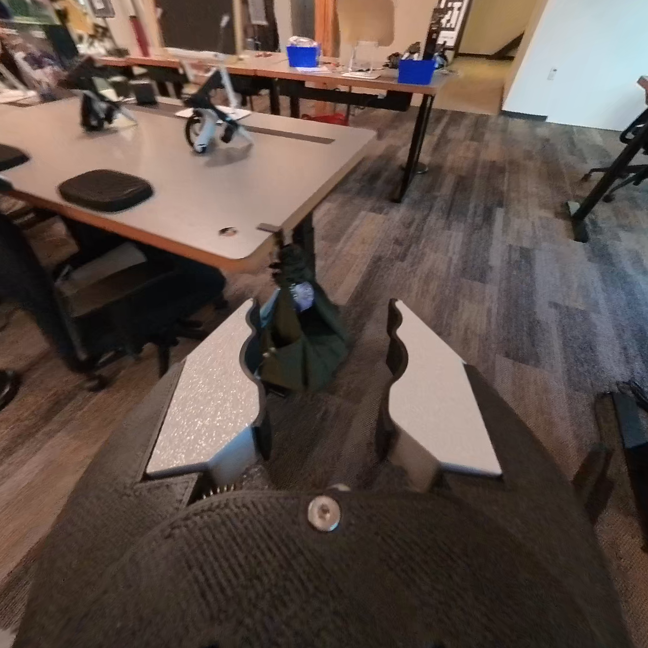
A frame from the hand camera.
<question>Depth-wise, which is further back, the spot at (120,187) or the spot at (385,162)?</question>
<answer>spot at (385,162)</answer>
<question>Need the farther of the spot at (568,239) and the spot at (409,390) from the camera.</question>
<answer>spot at (568,239)</answer>
<question>Depth of the spot at (33,366) from the viewer, in feet? Just the number.</question>
<answer>4.0</answer>
<question>Which has more distance from the camera: the spot at (99,51) or the spot at (434,34)?</question>
<answer>spot at (99,51)</answer>
<question>What distance is there between the spot at (385,162) and the spot at (434,34), in feet? Just the number.</question>
<answer>4.1</answer>
